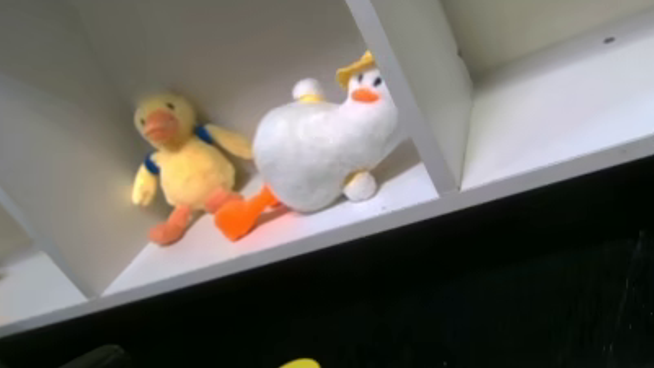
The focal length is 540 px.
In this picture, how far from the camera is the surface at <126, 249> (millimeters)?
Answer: That's 491 mm.
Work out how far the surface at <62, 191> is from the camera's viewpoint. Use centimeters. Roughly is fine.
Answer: Roughly 46 cm.
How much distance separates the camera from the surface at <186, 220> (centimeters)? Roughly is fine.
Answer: Roughly 49 cm from the viewpoint.
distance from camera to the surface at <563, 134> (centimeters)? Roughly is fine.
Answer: 30 cm, roughly.
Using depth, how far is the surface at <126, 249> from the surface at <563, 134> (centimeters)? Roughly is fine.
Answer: They're about 38 cm apart.
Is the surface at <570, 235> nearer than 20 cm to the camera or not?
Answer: no
